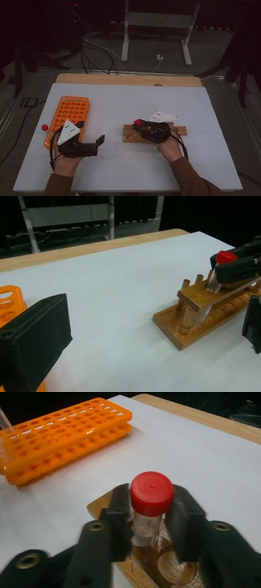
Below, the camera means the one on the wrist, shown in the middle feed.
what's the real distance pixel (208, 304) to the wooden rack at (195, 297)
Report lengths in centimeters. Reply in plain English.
A straight line from pixel (208, 304) to the wooden rack at (195, 297) would be 1.6 cm long.
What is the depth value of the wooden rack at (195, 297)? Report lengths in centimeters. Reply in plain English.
The camera sees the wooden rack at (195, 297) at a depth of 20.6 cm.
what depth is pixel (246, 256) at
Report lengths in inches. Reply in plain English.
In camera coordinates, pixel (246, 256) has a depth of 8.5 in.
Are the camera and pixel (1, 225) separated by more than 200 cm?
No.
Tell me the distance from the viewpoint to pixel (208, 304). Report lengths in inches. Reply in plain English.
From the lens, pixel (208, 304) is about 7.9 in away.
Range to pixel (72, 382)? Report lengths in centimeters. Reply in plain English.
From the viewpoint of this photo, pixel (72, 382) is 20.7 cm away.
